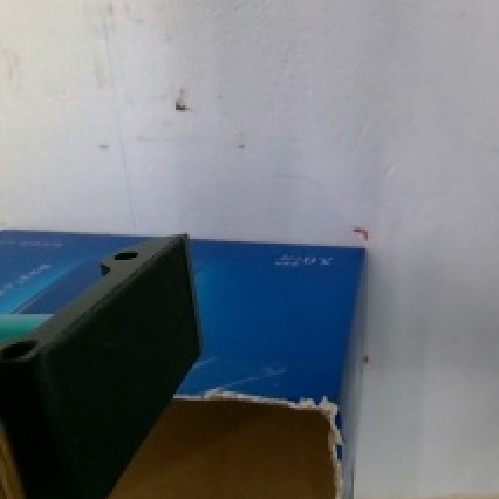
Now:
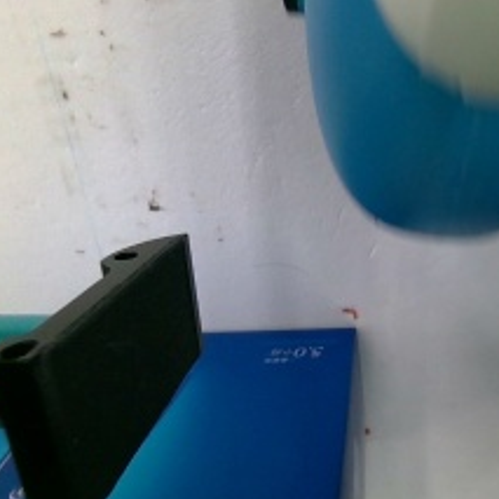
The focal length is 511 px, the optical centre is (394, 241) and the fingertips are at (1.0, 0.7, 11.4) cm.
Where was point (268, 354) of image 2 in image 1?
[278, 259]
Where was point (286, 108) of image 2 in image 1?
[320, 17]
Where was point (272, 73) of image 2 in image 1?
out of view
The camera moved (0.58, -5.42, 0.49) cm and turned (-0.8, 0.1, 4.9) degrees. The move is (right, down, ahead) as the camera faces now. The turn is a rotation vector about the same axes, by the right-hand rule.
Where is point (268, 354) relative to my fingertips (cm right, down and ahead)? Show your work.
Match in image 1: (278, 259)
Lens distortion: small
Without the rotation = (278, 259) rotated by (0.8, -0.1, -4.9) degrees = (279, 262)
Shift in y = 262 - 354 = -92 px
Pixels from centre = 262 - 241 = 21 px
Depth = (focal length * move down - pixels from centre * move ahead) / shift = (511 * (-5.42) - 21 * 0.49) / (-92) = (-2769.62 - 10.29) / (-92) = -2779.91 / (-92) = 30.2 cm
Right of the camera = (x - centre x) * depth / focal length = (268 - 394) * 30.2 / 511 = -7.4 cm
Down from the camera = (y - centre y) * depth / focal length = (354 - 241) * 30.2 / 511 = 6.7 cm
Offset = (right, down, depth) - fingertips = (-7.4, 6.7, 30.2) - (1.0, 0.7, 11.4) = (-8.4, 6.0, 18.8) cm
Between the fingers? no
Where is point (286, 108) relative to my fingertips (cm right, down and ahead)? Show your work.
Match in image 1: (320, 17)
Lens distortion: small
Without the rotation = (320, 17) rotated by (0.8, -0.1, -4.9) degrees = (299, 16)
Shift in y = 16 - 108 = -92 px
Pixels from centre = 16 - 241 = -225 px
Depth = (focal length * move down - pixels from centre * move ahead) / shift = (511 * (-5.42) - (-225) * 0.49) / (-92) = (-2769.62 - (-110.25)) / (-92) = -2659.37 / (-92) = 28.9 cm
Right of the camera = (x - centre x) * depth / focal length = (286 - 394) * 28.9 / 511 = -6.1 cm
Down from the camera = (y - centre y) * depth / focal length = (108 - 241) * 28.9 / 511 = -7.5 cm
Offset = (right, down, depth) - fingertips = (-6.1, -7.5, 28.9) - (1.0, 0.7, 11.4) = (-7.1, -8.2, 17.5) cm
Between the fingers? no
